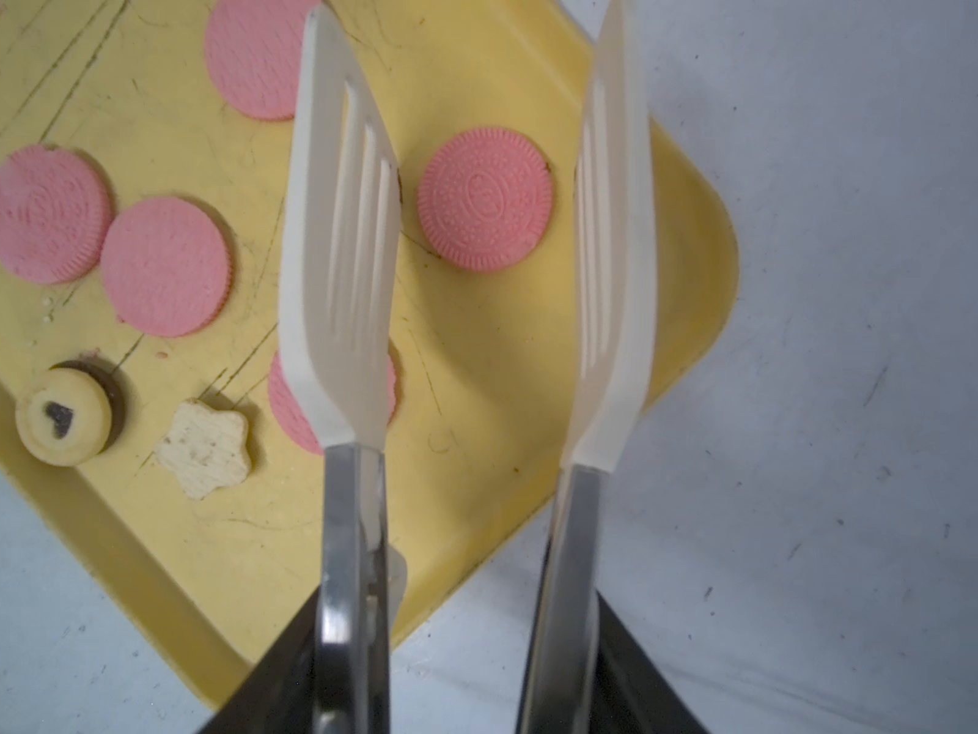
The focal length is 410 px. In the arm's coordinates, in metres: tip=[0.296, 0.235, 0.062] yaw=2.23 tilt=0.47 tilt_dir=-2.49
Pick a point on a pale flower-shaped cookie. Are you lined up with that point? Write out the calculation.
Pale flower-shaped cookie: pixel (199, 452)
Going straight down, the gripper lands at: (456, 527)
Error right in the image ≈ -0.085 m
Error up in the image ≈ 0.024 m
Image right, in the arm's axes = (cos(yaw), sin(yaw)) = (cos(2.23), sin(2.23)) = (-0.612, 0.790)
Image up, in the arm's axes = (-sin(yaw), cos(yaw)) = (-0.790, -0.612)
Move = error right * image right + error up * image up = -0.085 * (-0.612, 0.790) + 0.024 * (-0.790, -0.612) = (0.033, -0.082) m
New position = tip + move = (0.296, 0.235) + (0.033, -0.082) = (0.329, 0.153) m
Distance to move = sqrt(0.033^2 + (-0.082)^2) = 0.088 m
Lined up (within 0.02 m)? 0.088 >= 0.02, so no
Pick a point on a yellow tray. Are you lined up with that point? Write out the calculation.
Yellow tray: pixel (85, 74)
Going straight down, the gripper lands at: (456, 527)
Error right in the image ≈ -0.126 m
Error up in the image ≈ 0.142 m
Image right, in the arm's axes = (cos(yaw), sin(yaw)) = (cos(2.23), sin(2.23)) = (-0.612, 0.790)
Image up, in the arm's axes = (-sin(yaw), cos(yaw)) = (-0.790, -0.612)
Move = error right * image right + error up * image up = -0.126 * (-0.612, 0.790) + 0.142 * (-0.790, -0.612) = (-0.035, -0.186) m
New position = tip + move = (0.296, 0.235) + (-0.035, -0.186) = (0.261, 0.049) m
Distance to move = sqrt((-0.035)^2 + (-0.186)^2) = 0.189 m
Lined up (within 0.02 m)? 0.189 >= 0.02, so no
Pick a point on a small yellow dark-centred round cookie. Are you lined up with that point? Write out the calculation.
Small yellow dark-centred round cookie: pixel (65, 408)
Going straight down, the gripper lands at: (456, 527)
Error right in the image ≈ -0.129 m
Error up in the image ≈ 0.037 m
Image right, in the arm's axes = (cos(yaw), sin(yaw)) = (cos(2.23), sin(2.23)) = (-0.612, 0.790)
Image up, in the arm's axes = (-sin(yaw), cos(yaw)) = (-0.790, -0.612)
Move = error right * image right + error up * image up = -0.129 * (-0.612, 0.790) + 0.037 * (-0.790, -0.612) = (0.050, -0.125) m
New position = tip + move = (0.296, 0.235) + (0.050, -0.125) = (0.346, 0.110) m
Distance to move = sqrt(0.050^2 + (-0.125)^2) = 0.135 m
Lined up (within 0.02 m)? 0.135 >= 0.02, so no
